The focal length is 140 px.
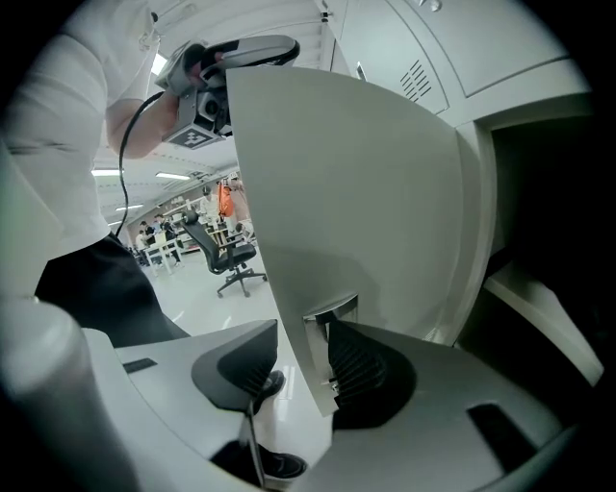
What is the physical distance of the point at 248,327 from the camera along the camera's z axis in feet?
0.256

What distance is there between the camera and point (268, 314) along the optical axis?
130.4cm

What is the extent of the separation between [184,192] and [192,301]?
478.6cm

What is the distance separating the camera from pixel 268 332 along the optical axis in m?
0.080

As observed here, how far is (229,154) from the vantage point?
362.5cm

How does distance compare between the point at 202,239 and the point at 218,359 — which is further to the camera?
the point at 202,239

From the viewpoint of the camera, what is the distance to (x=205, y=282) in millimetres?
2024

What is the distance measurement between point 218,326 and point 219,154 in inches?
174.60

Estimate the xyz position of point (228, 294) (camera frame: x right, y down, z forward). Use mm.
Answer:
(-934, 577, 1651)

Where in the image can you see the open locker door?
(346, 191)

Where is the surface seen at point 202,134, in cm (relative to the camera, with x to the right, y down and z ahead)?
(-12.4, -14.1, 12.9)

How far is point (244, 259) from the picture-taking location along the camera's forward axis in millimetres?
1614

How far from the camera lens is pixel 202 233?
1.446 metres

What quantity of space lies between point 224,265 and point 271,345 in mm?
1617

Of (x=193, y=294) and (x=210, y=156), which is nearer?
(x=193, y=294)

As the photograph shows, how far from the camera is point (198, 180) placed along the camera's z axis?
411.1cm

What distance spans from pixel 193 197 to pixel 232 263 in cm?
475.4

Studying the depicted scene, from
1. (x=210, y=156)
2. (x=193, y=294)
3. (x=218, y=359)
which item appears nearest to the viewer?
(x=218, y=359)
